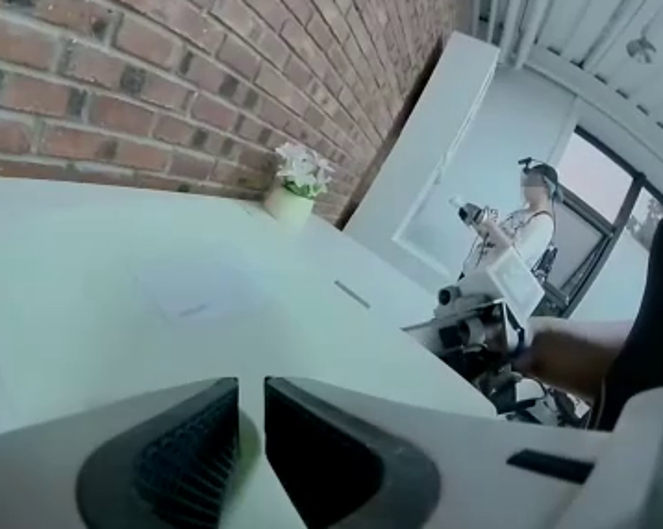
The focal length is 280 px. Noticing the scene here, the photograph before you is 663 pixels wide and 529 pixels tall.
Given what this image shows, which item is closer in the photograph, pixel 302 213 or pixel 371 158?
pixel 302 213

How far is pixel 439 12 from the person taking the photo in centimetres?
109.3

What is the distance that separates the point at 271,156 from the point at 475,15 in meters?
2.366

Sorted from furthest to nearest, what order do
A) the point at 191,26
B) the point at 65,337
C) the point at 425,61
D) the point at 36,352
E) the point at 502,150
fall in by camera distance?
1. the point at 502,150
2. the point at 425,61
3. the point at 191,26
4. the point at 65,337
5. the point at 36,352

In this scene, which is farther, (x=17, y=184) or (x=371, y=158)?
(x=371, y=158)

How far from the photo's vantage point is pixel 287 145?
62.6 centimetres

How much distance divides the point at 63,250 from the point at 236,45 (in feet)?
1.505

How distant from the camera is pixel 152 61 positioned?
29.4cm

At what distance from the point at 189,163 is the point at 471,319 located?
531 millimetres

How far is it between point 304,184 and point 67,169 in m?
0.492

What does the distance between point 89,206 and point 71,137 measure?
117 millimetres

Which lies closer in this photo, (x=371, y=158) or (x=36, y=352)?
(x=36, y=352)

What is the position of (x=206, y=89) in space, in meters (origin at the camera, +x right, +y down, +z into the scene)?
(-0.213, -0.320, 0.410)

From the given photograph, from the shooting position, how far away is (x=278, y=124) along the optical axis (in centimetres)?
65.3

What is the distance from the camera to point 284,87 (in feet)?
1.915

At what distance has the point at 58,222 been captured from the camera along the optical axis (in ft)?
0.682

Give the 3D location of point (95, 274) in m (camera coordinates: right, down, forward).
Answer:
(-0.211, 0.014, 0.194)

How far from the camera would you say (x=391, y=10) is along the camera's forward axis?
2.461 ft

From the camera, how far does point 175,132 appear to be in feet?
1.343

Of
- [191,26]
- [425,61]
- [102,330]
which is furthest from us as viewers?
[425,61]

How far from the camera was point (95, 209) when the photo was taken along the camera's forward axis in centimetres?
26.9

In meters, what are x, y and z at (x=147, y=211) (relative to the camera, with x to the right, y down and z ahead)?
(-0.269, -0.077, 0.346)

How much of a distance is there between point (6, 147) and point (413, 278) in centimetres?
157.4
